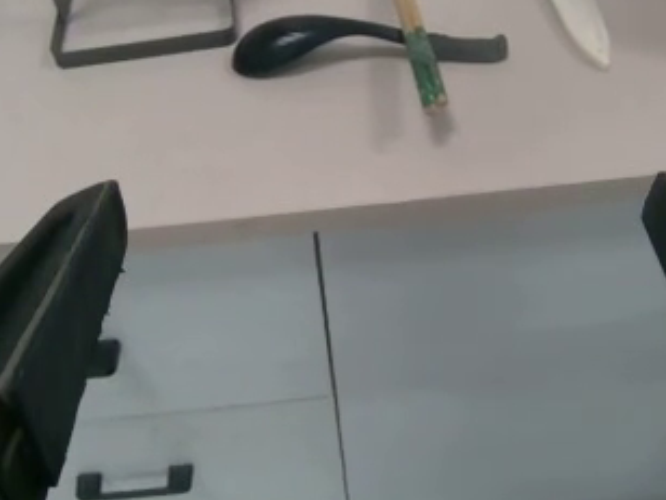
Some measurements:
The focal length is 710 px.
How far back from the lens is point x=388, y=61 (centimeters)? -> 42.9 cm
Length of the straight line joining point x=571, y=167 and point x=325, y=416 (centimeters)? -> 32.0 cm
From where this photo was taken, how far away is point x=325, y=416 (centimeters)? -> 59.6 cm
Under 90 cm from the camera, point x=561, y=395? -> yes
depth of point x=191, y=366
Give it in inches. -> 19.8 in
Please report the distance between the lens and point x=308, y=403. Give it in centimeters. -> 57.2 cm
